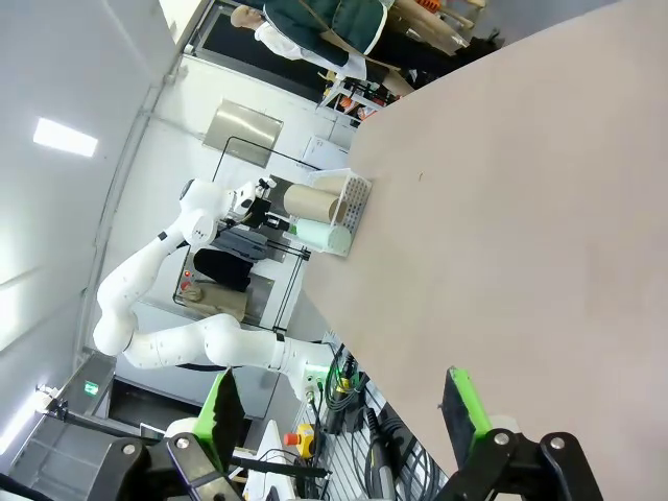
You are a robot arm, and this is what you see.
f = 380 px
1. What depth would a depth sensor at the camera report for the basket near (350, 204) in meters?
Roughly 0.89 m from the viewpoint.
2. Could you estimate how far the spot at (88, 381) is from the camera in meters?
It's about 4.01 m away.
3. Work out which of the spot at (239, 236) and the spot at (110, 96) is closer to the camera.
The spot at (110, 96) sits closer.
